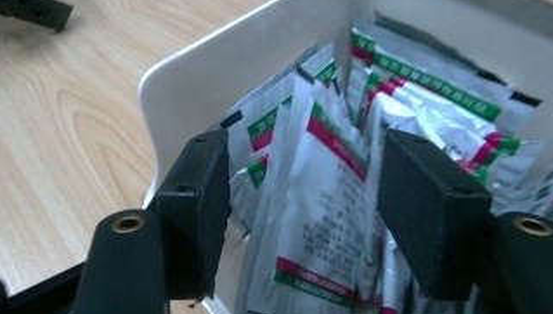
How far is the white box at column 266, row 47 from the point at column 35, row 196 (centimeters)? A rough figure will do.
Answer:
about 17 centimeters
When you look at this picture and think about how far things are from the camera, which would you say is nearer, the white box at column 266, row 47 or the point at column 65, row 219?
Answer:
the white box at column 266, row 47
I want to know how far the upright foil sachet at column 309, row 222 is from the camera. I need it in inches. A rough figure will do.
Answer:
about 5 inches
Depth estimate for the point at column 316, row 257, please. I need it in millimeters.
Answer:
about 141 millimeters
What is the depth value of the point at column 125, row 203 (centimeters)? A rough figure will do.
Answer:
about 22 centimeters
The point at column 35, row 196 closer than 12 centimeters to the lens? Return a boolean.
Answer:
false
